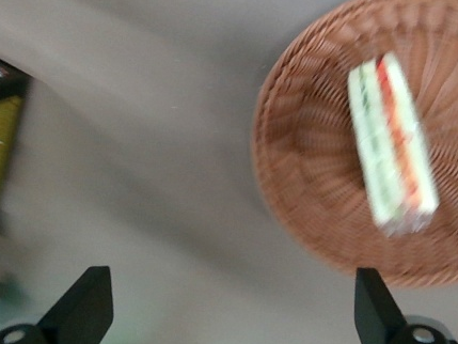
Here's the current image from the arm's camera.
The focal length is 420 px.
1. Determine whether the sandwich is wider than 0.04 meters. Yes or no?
Yes
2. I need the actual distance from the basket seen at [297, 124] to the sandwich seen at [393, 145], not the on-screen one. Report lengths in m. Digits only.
0.119
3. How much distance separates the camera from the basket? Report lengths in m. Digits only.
0.430
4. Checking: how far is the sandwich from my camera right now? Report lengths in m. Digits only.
0.337
